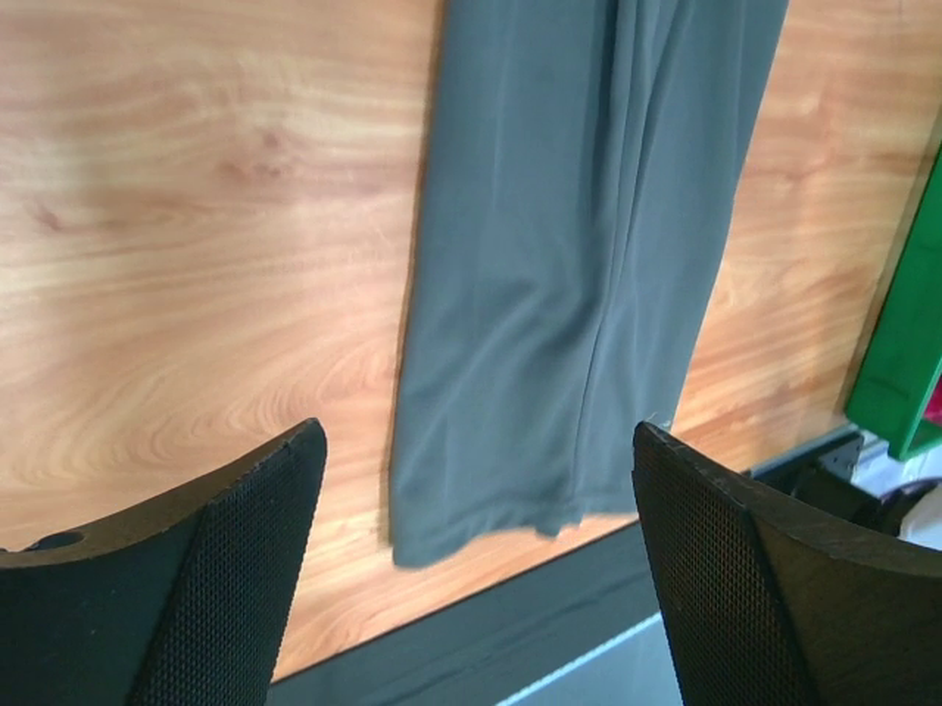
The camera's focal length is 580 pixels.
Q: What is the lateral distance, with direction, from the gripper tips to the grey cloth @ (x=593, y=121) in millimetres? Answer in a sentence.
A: I'd say 54 mm right.
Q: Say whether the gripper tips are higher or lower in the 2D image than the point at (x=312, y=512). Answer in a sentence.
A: The gripper tips are higher in the 2D image.
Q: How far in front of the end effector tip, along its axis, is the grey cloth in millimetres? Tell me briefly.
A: Estimated 183 mm.
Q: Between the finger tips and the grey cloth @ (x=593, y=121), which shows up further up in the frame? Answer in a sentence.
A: The grey cloth @ (x=593, y=121) is further up in the frame.
